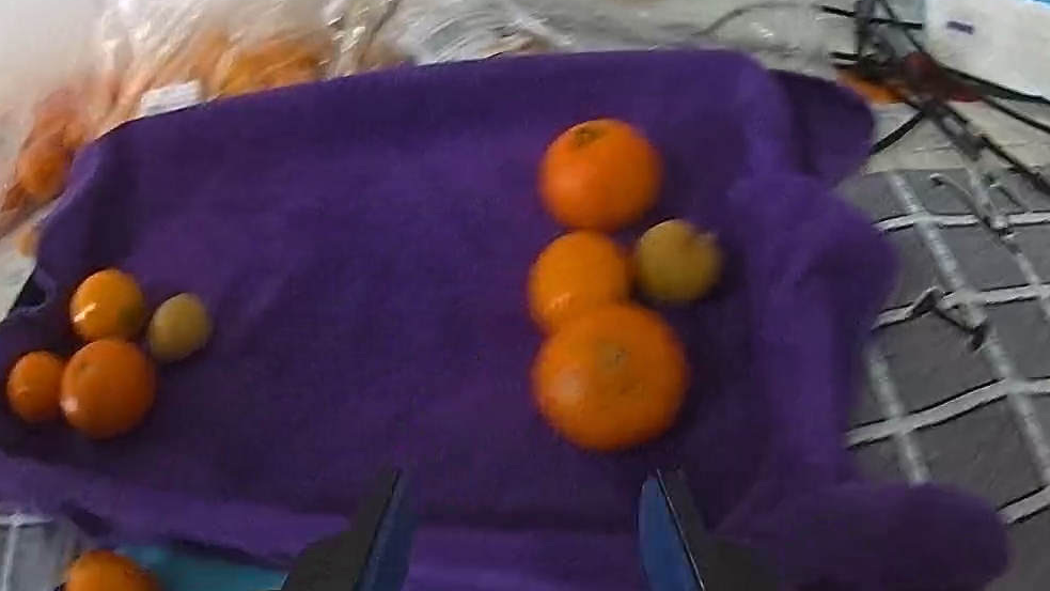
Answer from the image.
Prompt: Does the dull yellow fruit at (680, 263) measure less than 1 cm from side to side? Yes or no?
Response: no

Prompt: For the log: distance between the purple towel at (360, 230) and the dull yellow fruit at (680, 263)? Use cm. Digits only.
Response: 13.4

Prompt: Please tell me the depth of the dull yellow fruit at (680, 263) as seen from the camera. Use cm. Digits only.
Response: 20.3

